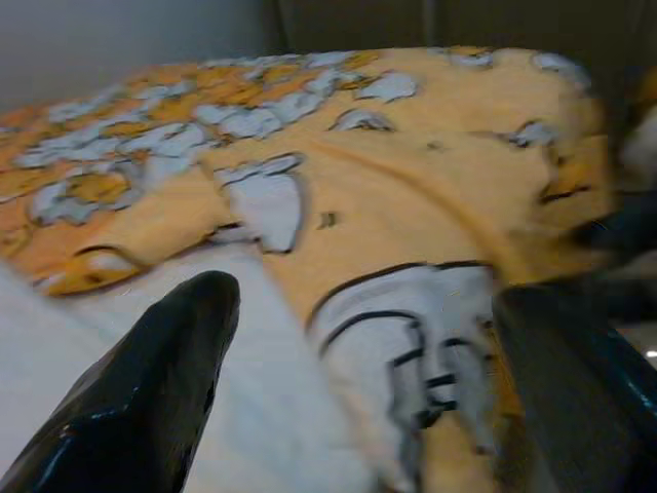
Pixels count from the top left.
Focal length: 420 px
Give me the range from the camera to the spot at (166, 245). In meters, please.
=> 0.424
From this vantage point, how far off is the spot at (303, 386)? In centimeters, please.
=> 29.5
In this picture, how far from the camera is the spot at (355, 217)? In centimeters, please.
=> 38.2
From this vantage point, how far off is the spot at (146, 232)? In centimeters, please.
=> 42.1
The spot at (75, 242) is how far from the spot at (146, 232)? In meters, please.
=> 0.097
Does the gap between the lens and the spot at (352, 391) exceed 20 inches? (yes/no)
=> no
